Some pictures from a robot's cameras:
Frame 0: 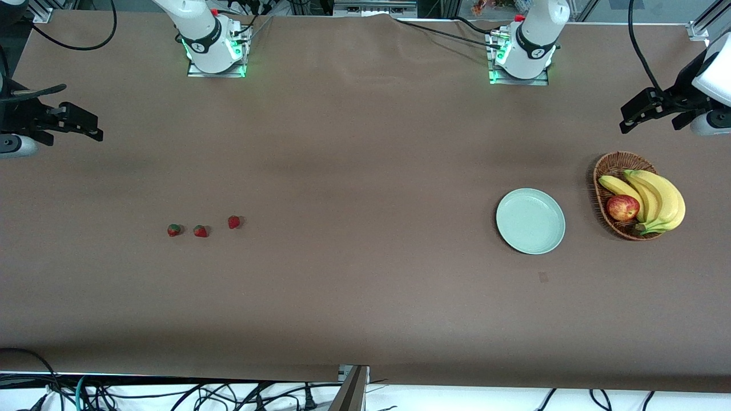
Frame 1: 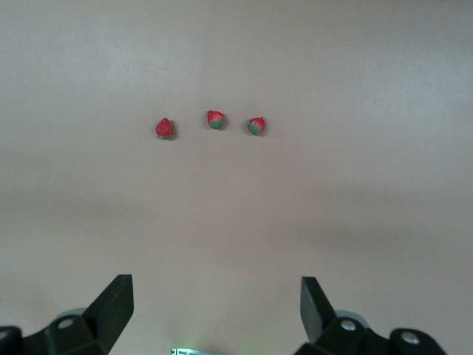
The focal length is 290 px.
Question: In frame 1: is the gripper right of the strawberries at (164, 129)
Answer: yes

